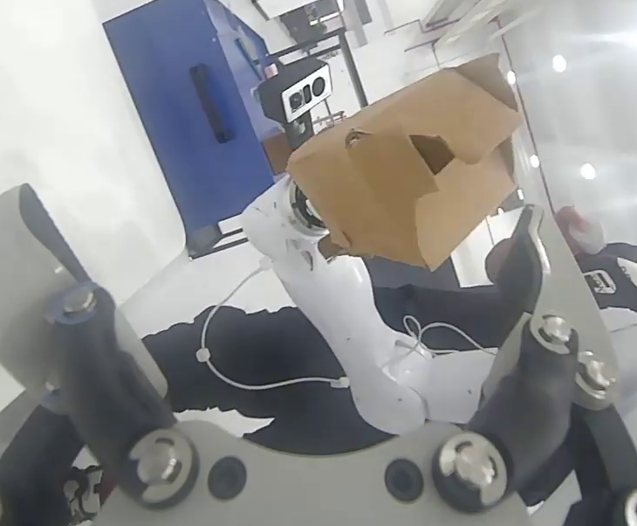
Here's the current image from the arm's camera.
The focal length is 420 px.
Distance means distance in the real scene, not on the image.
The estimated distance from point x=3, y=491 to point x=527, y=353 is 9.6 cm.
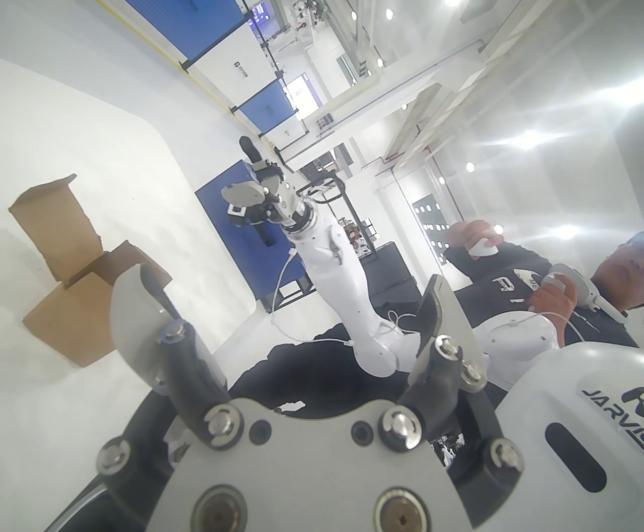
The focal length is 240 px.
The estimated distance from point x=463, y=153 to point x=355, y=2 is 410.1 cm.
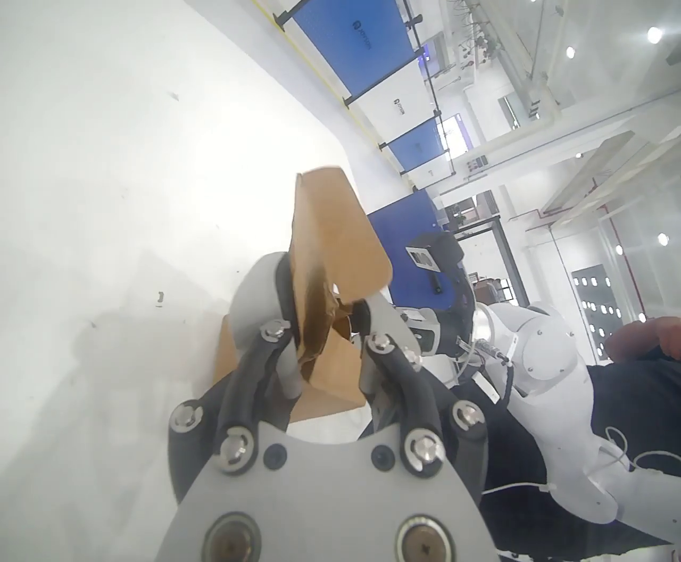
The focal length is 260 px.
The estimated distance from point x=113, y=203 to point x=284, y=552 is 21.7 cm.
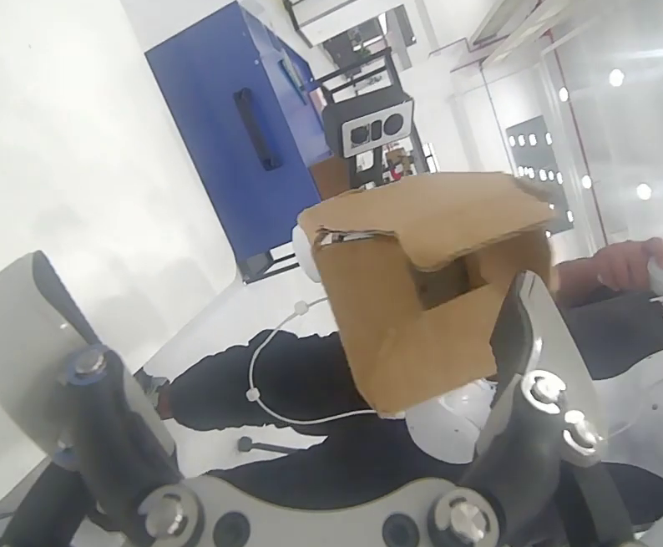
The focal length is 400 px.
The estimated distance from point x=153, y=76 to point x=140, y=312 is 38.9 cm.
